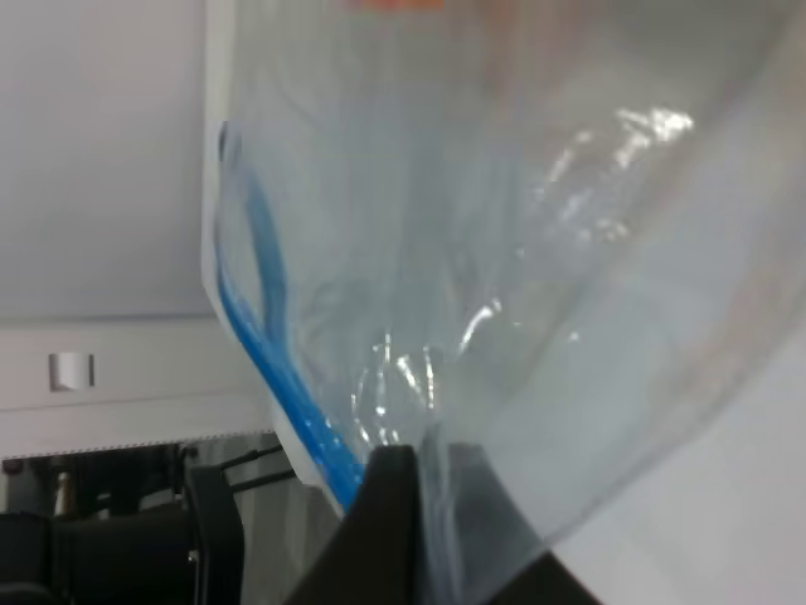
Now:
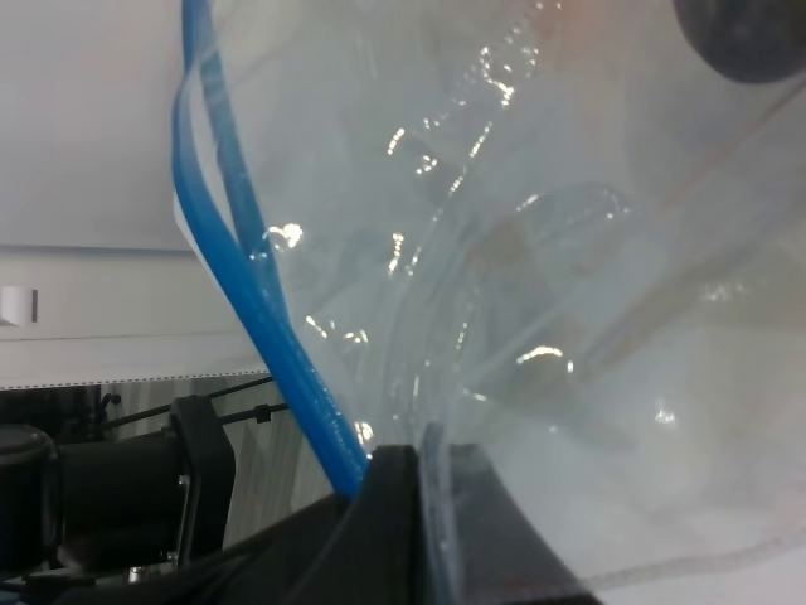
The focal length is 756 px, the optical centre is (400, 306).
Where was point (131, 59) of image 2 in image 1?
[152, 133]
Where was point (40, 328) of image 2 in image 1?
[96, 392]
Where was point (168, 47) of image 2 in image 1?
[187, 118]
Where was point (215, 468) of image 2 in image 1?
[224, 542]
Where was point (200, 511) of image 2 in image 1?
[211, 587]
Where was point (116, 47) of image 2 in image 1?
[137, 122]
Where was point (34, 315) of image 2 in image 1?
[91, 379]
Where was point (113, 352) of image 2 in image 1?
[168, 412]
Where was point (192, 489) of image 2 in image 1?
[201, 565]
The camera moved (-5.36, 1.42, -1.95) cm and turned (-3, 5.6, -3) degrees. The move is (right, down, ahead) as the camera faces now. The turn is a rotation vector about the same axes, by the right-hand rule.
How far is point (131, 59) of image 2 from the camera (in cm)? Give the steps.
Same point in image 1: (152, 133)
Lens distortion: small
With the camera's turn undone = (152, 133) rotated by (3, -5.6, 3) degrees = (74, 68)
Parallax in x = 74 − 131 = -57 px
Pixels from centre = 74 − 400 = -326 px
Depth = (focal length × move right − pixels from centre × move ahead) / parallax = (756 × (-5.36) − (-326) × (-1.95)) / (-57) = (-4052.16 − 635.7) / (-57) = -4687.86 / (-57) = 82.2 cm
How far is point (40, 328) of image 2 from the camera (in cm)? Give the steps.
Same point in image 1: (96, 392)
Lens distortion: small
With the camera's turn undone = (96, 392) rotated by (3, -5.6, 3) degrees = (5, 336)
Parallax in x = 5 − 40 = -35 px
Pixels from centre = 5 − 400 = -395 px
Depth = (focal length × move right − pixels from centre × move ahead) / parallax = (756 × (-5.36) − (-395) × (-1.95)) / (-35) = (-4052.16 − 770.25) / (-35) = -4822.41 / (-35) = 137.8 cm
